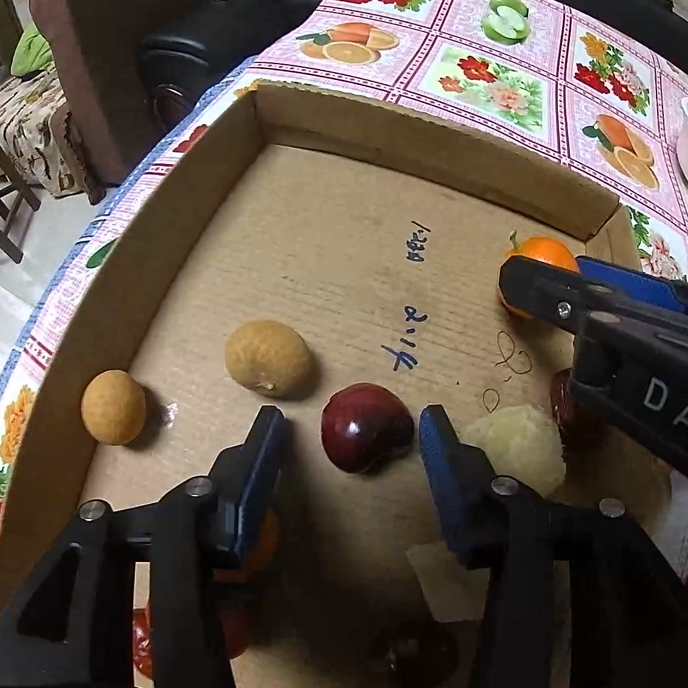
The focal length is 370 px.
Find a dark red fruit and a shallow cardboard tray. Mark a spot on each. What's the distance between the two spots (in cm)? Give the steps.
Dark red fruit: at (367, 435), depth ≈ 10.8 cm
Shallow cardboard tray: at (430, 161), depth ≈ 17.5 cm
Offset across the image ≈ 12.0 cm
Depth offset = 17.5 − 10.8 = 6.7 cm
Distance = √(offset across the image² + depth offset²) = √(12.0² + 6.7²) = 13.7 cm
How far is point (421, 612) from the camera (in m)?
0.101
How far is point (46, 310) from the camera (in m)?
0.144
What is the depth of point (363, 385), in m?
0.120
